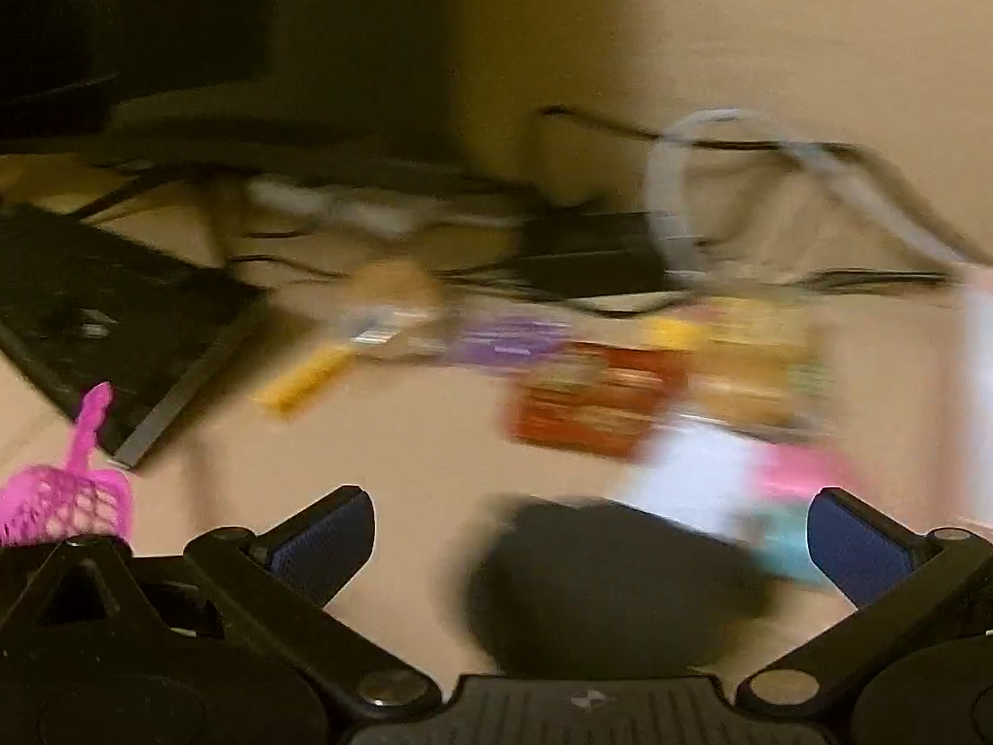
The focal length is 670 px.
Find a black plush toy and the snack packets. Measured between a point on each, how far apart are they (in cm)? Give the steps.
Black plush toy: pixel (606, 590), depth ~ 26.0 cm
Snack packets: pixel (588, 412), depth ~ 33.0 cm
Difference in the image plane ~ 6.7 cm
Depth difference = 33.0 - 26.0 = 7.0 cm
Straight-line distance = sqrt(difference in the image plane**2 + depth difference**2) = sqrt(6.7**2 + 7.0**2) = 9.7 cm
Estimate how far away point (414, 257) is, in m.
0.471
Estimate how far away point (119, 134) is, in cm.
39.9
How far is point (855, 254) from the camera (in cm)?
37.3
